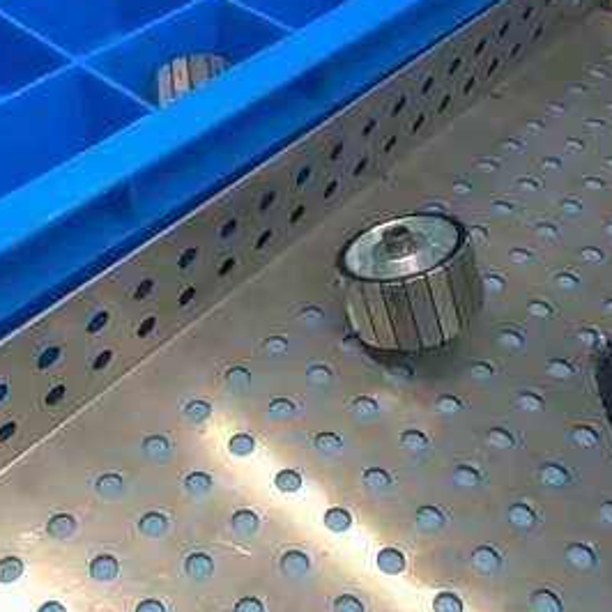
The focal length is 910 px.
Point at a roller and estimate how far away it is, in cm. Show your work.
Position in the image: (408, 279)
Edges: (343, 301), (474, 268)
Apparent size = √((474 − 343)² + (301 − 268)²) = 135 px
Physical size ≈ 3.6 cm
Depth = focal length × physical size ÷ apparent size = 910 × 3.6 ÷ 135 = 24.3 cm
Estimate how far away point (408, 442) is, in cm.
23.8
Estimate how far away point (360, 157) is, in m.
0.29
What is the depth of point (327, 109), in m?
0.27
